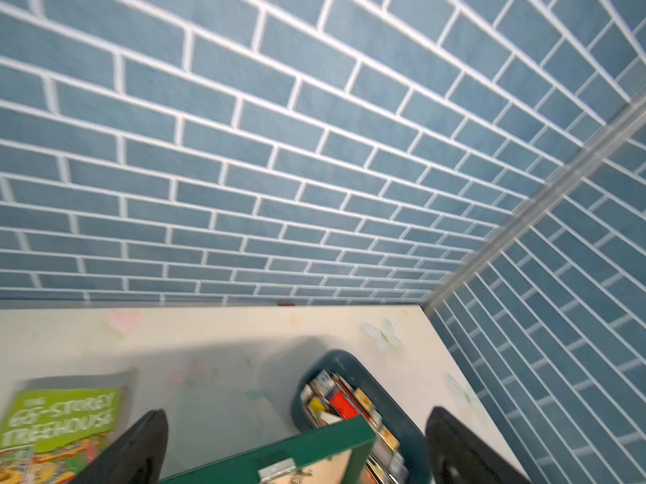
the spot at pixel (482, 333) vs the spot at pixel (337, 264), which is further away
The spot at pixel (482, 333).
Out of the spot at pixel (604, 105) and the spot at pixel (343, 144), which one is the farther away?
The spot at pixel (604, 105).
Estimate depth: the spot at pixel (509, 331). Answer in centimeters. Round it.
73cm.
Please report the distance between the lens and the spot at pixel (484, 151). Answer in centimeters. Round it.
54cm.
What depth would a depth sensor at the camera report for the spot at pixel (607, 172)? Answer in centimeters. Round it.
63cm.
